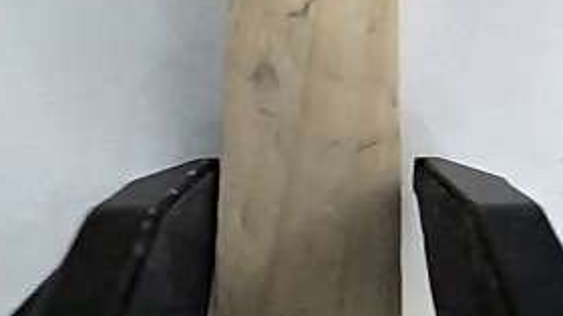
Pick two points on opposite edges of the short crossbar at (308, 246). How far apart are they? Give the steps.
Actual size ≈ 2.6 cm
Opposite edges: (216, 247), (399, 246)
Size in pixels = √((399 − 216)² + (247 − 246)²) = 183 px
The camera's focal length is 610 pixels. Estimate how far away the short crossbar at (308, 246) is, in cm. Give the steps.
Distance = focal length × actual size / size in pixels = 610 × 2.6 / 183 = 8.7 cm
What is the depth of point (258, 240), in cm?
8.7
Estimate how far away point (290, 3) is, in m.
0.092
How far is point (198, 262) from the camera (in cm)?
8.2
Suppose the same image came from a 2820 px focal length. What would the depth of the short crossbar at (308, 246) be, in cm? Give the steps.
Distance = focal length × actual size / size in pixels = 2820 × 2.6 / 183 = 40.1 cm
